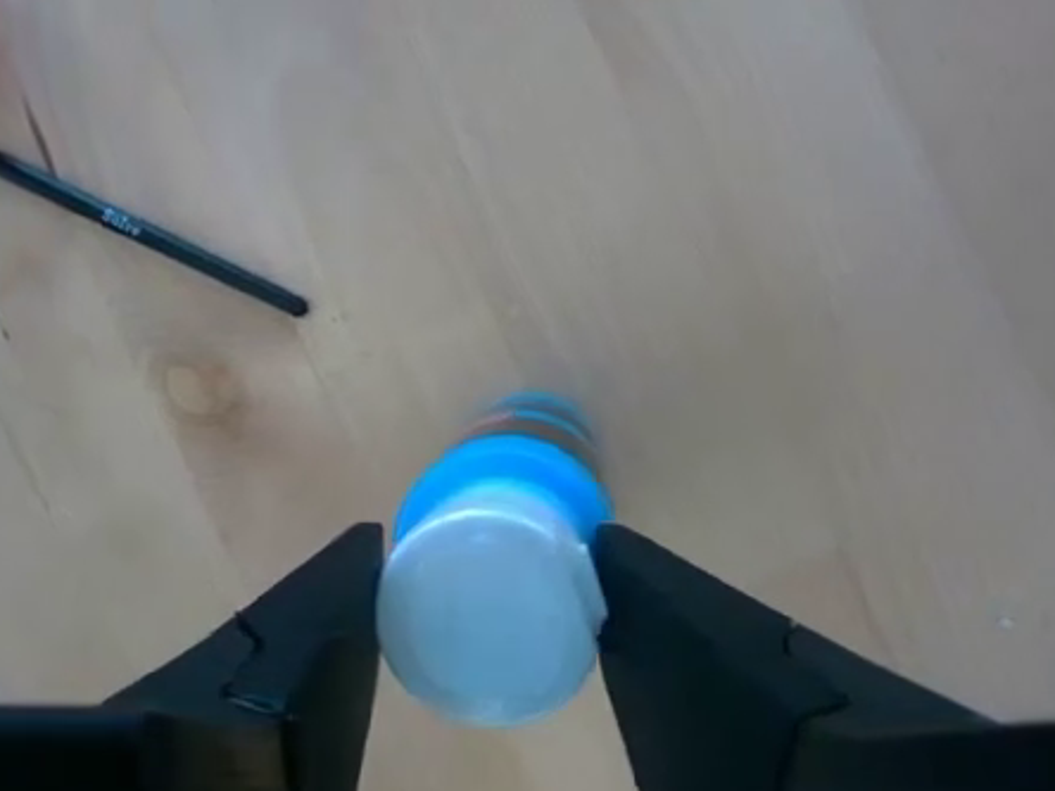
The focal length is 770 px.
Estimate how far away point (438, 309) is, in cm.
18.1
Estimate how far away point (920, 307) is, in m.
0.15
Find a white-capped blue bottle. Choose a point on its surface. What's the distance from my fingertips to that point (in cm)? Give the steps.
Where the fingertips would meet: pixel (484, 557), depth ≈ 11.0 cm
White-capped blue bottle: pixel (493, 606), depth ≈ 8.8 cm
Ahead = object depth − fingertip depth = 8.8 − 11.0 = -2.2 cm
Right of the fingertips ≈ -0.1 cm
Down from the fingertips ≈ 0.2 cm
Total distance = √(ahead² + right² + down²) = √((-2.2)² + (-0.1)² + 0.2²) = 2.2 cm
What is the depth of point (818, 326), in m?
0.16
